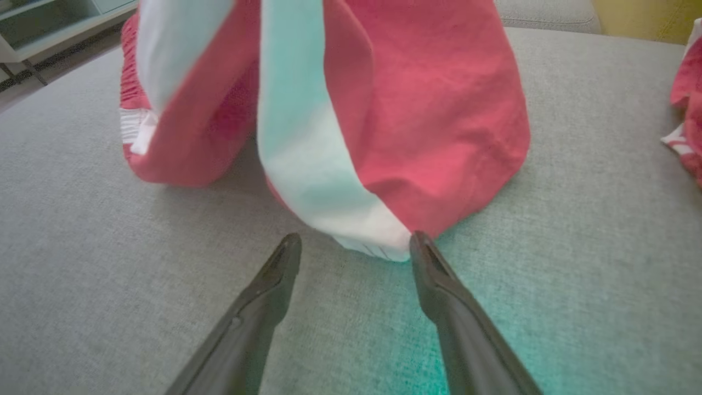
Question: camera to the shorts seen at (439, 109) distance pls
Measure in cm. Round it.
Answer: 12 cm

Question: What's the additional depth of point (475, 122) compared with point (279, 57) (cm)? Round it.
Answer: 5 cm

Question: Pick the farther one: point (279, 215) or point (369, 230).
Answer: point (279, 215)

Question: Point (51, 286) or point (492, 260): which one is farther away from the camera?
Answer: point (51, 286)

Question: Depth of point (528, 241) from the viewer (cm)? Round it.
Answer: 12 cm

